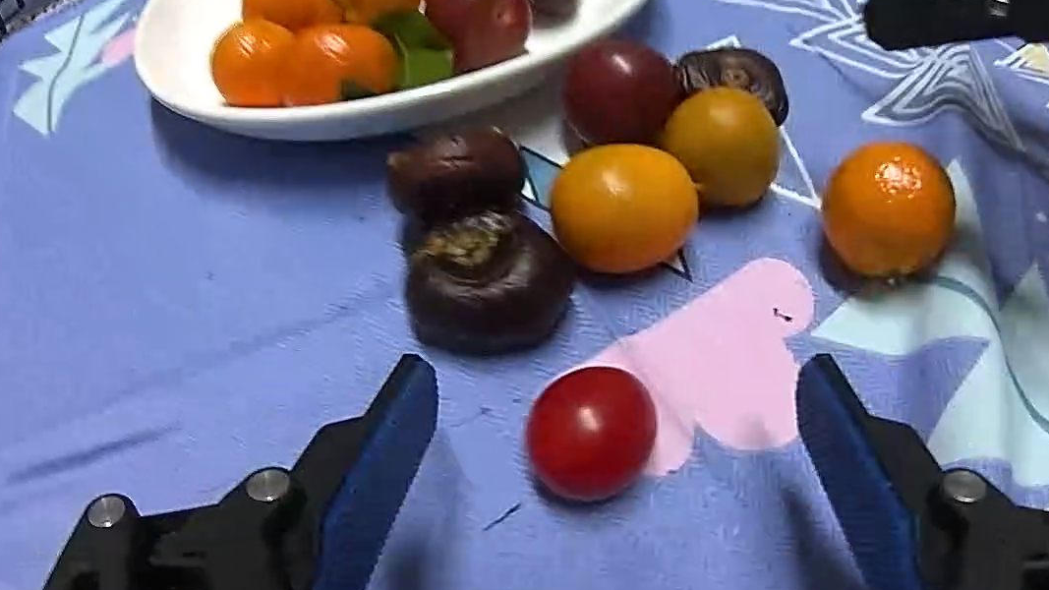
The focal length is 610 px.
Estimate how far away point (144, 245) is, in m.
0.171
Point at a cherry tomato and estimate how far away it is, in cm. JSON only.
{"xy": [592, 433], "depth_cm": 12.2}
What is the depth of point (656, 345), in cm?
15.8
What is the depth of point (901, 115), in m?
0.228
